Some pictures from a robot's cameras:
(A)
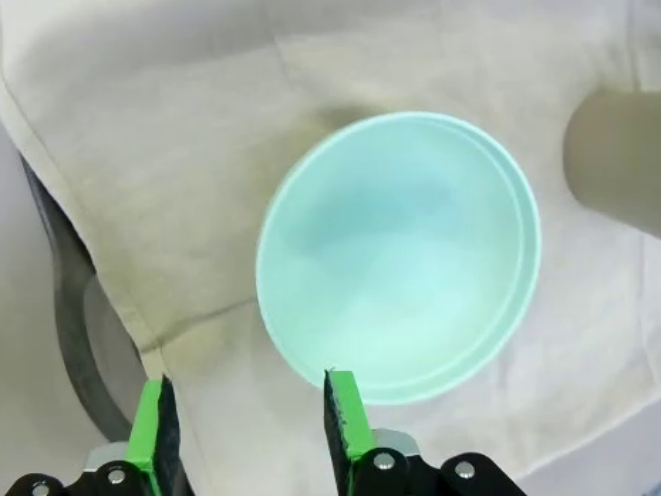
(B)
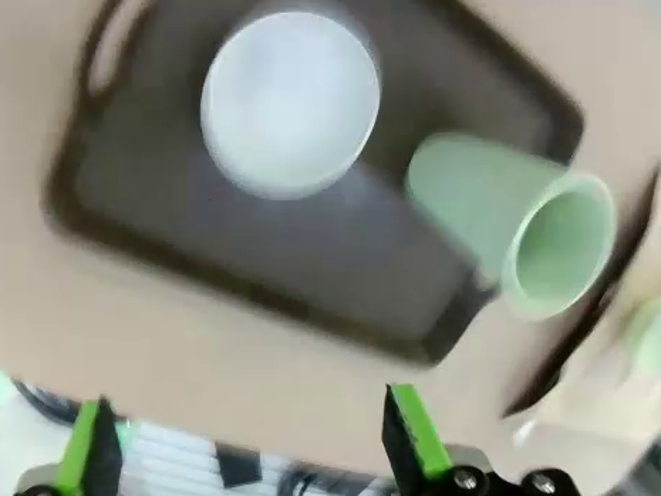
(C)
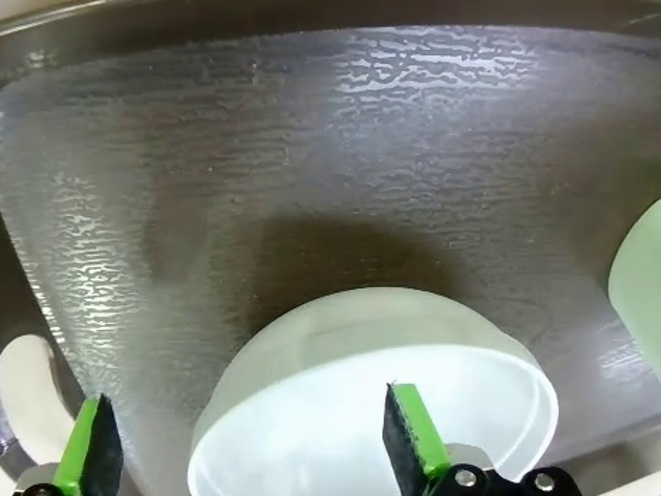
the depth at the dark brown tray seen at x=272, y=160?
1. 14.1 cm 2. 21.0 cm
1
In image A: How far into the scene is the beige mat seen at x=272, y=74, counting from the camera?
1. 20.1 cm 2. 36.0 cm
1
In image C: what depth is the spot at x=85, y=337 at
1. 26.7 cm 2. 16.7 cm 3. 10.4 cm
2
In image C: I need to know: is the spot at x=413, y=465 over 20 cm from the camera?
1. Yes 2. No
2
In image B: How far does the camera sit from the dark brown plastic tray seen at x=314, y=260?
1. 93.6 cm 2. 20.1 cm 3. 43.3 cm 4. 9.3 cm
3
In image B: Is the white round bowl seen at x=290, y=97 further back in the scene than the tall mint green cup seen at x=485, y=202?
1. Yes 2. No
1
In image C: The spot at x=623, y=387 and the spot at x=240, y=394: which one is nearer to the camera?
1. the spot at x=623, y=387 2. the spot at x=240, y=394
2
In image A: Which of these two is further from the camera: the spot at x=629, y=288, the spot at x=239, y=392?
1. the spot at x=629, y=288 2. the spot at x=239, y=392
1
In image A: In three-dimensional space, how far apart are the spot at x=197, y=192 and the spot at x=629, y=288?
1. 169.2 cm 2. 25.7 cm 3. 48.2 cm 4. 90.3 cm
2
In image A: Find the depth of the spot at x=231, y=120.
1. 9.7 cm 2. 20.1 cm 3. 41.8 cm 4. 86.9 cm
2
